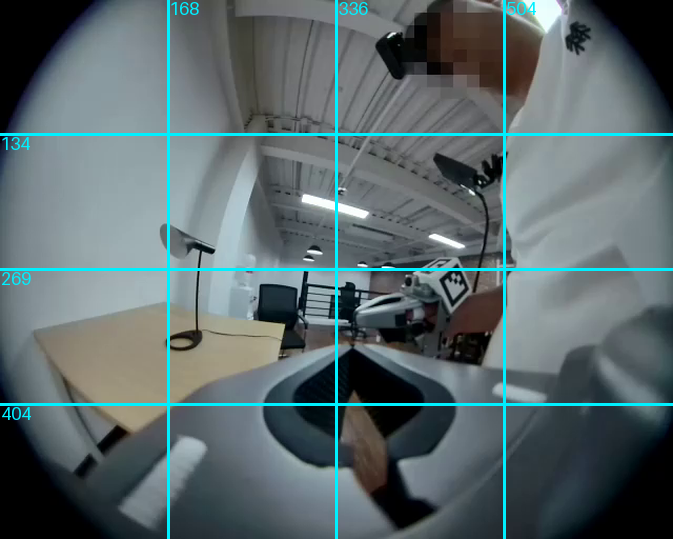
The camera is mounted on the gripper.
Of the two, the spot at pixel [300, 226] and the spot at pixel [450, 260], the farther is the spot at pixel [300, 226].
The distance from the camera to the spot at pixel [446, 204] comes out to 2.16 meters.
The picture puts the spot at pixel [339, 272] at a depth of 4.89 meters.
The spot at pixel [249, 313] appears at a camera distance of 1.87 meters.
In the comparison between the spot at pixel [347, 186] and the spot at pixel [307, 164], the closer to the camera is the spot at pixel [307, 164].
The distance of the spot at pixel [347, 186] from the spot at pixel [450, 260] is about 2.91 meters.
